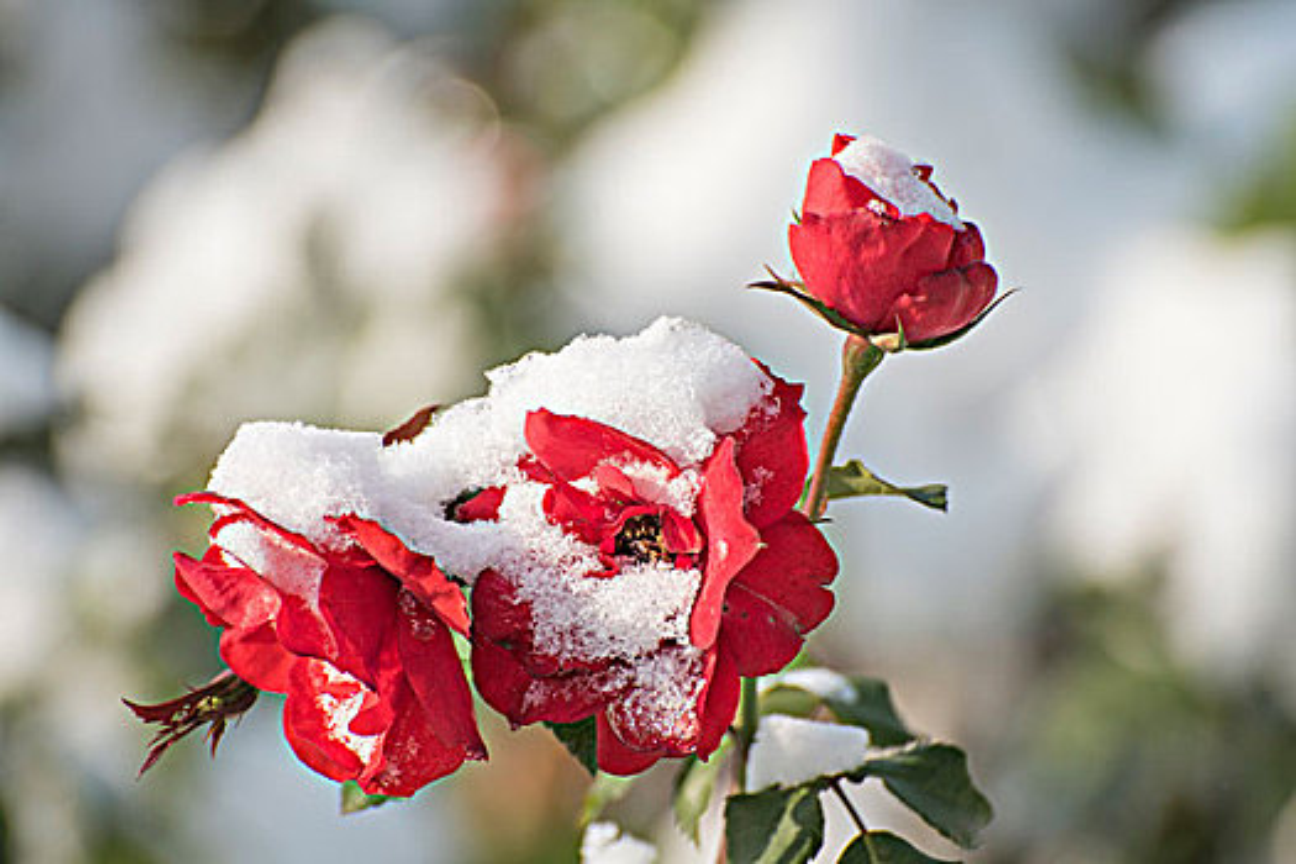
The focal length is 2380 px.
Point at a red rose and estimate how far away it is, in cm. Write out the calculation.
Position in the image: (675, 544)
Edge pixels: (531, 722), (803, 415)
Span in pixels = sqrt((803 - 531)**2 + (722 - 415)**2) = 410 px
Actual span ~ 7.3 cm
Distance = focal length * actual span / span in pixels = 2380 * 7.3 / 410 = 42.4 cm
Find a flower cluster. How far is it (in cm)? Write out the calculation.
Position in the image: (522, 561)
Edge pixels: (211, 620), (793, 507)
Span in pixels = sqrt((793 - 211)**2 + (620 - 507)**2) = 593 px
Actual span ~ 10.6 cm
Distance = focal length * actual span / span in pixels = 2380 * 10.6 / 593 = 42.5 cm
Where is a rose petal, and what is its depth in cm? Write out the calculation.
Position in the image: (719, 541)
Edge pixels: (707, 648), (729, 438)
Span in pixels = sqrt((729 - 707)**2 + (648 - 438)**2) = 211 px
Actual span ~ 3.6 cm
Distance = focal length * actual span / span in pixels = 2380 * 3.6 / 211 = 40.6 cm
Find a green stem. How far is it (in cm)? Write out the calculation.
Position in the image: (838, 418)
Edge pixels: (808, 514), (865, 339)
Span in pixels = sqrt((865 - 808)**2 + (514 - 339)**2) = 184 px
Actual span ~ 3.6 cm
Distance = focal length * actual span / span in pixels = 2380 * 3.6 / 184 = 46.6 cm
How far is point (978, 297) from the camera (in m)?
0.45
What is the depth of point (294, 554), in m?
0.43
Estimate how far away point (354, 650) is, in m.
0.42
